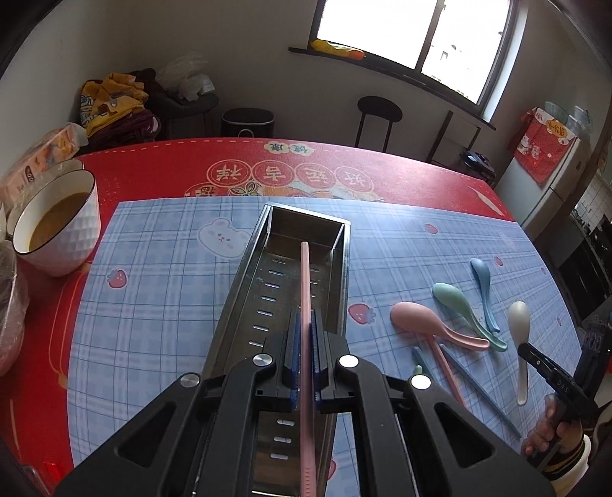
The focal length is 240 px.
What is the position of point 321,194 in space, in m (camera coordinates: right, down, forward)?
(0.026, -0.092, 0.354)

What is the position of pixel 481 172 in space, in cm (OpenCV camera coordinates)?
(103.5, -47.5, 102.9)

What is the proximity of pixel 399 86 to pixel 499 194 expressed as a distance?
1.272m

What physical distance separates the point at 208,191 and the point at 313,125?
98.7 centimetres

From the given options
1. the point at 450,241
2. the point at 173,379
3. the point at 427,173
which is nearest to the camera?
the point at 173,379

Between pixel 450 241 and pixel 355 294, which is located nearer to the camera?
pixel 355 294

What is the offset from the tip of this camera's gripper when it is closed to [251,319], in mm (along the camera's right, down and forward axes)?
(-49, 25, 78)

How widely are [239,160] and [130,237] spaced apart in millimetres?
226

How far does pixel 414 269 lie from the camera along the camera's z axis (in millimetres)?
290

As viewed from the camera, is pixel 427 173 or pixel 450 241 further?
pixel 427 173

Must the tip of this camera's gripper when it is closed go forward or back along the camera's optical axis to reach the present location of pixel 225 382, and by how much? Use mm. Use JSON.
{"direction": "back", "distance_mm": 62}

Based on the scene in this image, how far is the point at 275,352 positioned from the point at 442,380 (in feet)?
0.707

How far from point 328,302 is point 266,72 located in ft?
3.578

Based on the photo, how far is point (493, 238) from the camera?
400mm

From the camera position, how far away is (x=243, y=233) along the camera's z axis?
0.272 meters

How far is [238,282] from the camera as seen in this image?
18.5 centimetres

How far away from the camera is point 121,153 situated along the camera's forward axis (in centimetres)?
34.7

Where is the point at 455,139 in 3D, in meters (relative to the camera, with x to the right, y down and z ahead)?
(1.046, -0.796, 1.243)

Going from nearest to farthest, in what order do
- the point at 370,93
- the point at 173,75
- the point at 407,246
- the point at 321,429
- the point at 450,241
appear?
1. the point at 321,429
2. the point at 407,246
3. the point at 450,241
4. the point at 173,75
5. the point at 370,93

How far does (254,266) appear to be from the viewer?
0.233 metres

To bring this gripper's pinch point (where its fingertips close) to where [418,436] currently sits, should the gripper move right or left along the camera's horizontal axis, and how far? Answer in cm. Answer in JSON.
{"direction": "right", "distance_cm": 3.4}

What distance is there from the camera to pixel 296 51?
0.768 meters

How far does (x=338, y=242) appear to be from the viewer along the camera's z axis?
0.260m

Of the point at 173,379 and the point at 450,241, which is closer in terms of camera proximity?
the point at 173,379

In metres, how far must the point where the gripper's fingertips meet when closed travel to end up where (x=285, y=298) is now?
0.101

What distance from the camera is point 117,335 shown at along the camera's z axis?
163 millimetres

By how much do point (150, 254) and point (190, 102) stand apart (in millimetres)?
770
